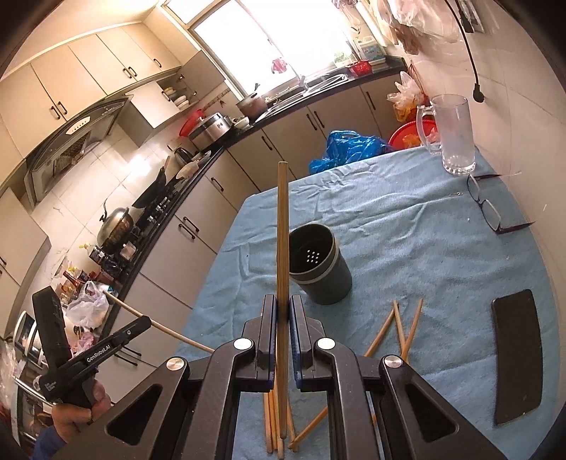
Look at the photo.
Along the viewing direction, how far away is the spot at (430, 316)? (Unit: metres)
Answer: Roughly 0.218 m.
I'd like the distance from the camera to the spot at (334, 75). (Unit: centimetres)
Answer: Depth: 128.6 cm.
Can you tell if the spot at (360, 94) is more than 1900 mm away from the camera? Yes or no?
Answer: no
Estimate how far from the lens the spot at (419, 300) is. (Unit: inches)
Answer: Close to 9.4 in.
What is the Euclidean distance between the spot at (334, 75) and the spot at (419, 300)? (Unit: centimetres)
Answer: It's about 176.7 cm.
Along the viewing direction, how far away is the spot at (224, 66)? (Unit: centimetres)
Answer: Somewhere near 147.9 cm.
